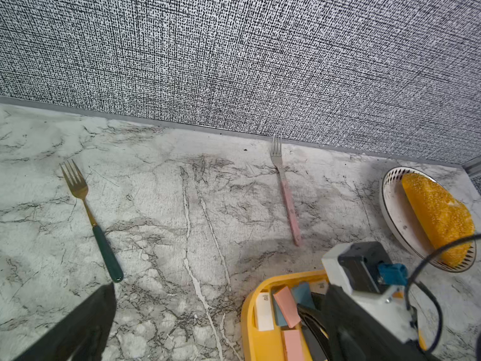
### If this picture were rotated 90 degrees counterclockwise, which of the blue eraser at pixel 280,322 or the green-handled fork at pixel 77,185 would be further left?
The green-handled fork.

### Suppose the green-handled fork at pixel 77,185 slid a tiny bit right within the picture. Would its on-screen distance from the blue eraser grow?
No.

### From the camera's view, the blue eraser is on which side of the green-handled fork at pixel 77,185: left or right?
Right.

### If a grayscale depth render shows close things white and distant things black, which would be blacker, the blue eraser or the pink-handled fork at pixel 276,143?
The pink-handled fork.

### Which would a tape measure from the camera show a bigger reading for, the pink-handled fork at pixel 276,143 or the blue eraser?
The pink-handled fork.

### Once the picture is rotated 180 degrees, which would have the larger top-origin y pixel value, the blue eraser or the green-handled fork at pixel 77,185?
The green-handled fork.

